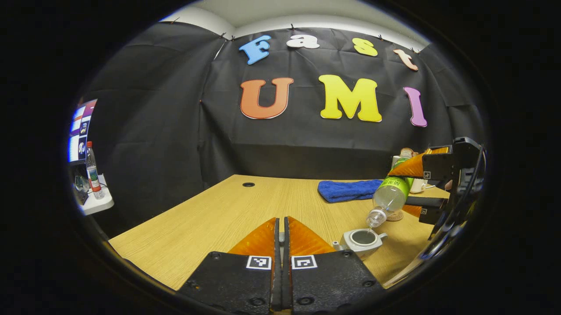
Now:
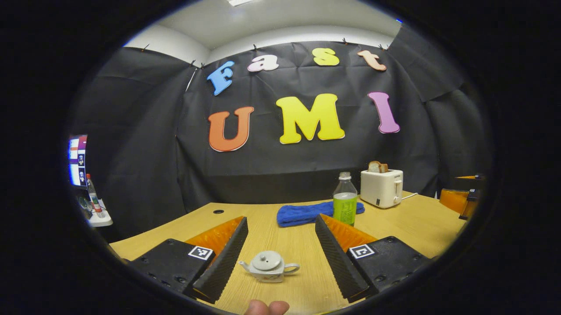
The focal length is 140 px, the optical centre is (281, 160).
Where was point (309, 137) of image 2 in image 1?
[350, 115]
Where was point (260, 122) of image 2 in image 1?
[300, 94]
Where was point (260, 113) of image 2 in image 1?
[300, 85]
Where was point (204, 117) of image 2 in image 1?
[235, 84]
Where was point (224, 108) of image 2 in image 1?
[260, 77]
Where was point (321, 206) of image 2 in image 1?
[361, 184]
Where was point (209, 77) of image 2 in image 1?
[242, 47]
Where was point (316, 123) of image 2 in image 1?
[357, 103]
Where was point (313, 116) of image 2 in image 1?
[354, 96]
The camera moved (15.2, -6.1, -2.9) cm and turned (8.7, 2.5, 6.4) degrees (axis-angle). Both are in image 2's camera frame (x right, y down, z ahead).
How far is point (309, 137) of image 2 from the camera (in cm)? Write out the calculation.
In image 1: (350, 115)
Lens distortion: too large to triangulate
Estimated depth ≈ 68.8 cm
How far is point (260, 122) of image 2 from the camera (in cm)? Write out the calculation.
In image 1: (300, 94)
Lens distortion: too large to triangulate
Estimated depth ≈ 74.8 cm
